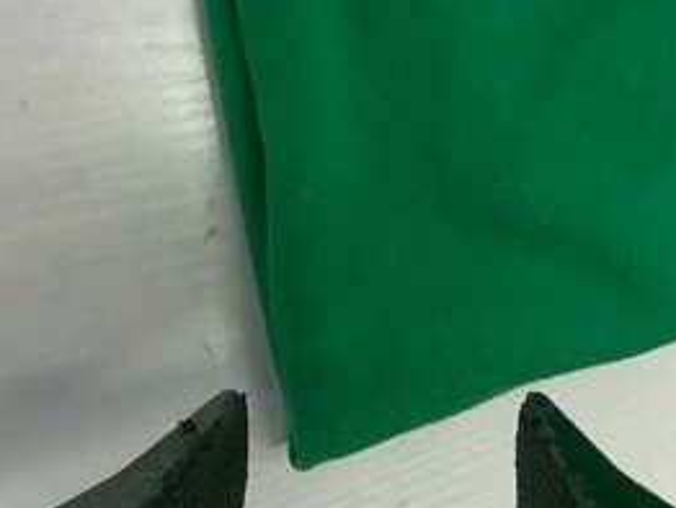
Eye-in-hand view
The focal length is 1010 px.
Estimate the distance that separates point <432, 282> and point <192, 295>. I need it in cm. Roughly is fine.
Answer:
roughly 4 centimetres
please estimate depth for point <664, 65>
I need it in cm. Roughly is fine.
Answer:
roughly 20 centimetres
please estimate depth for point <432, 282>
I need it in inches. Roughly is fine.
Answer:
roughly 7 inches
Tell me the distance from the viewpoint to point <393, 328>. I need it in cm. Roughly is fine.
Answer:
roughly 19 centimetres
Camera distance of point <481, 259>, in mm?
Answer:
roughly 190 millimetres
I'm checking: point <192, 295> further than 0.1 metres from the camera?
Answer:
yes
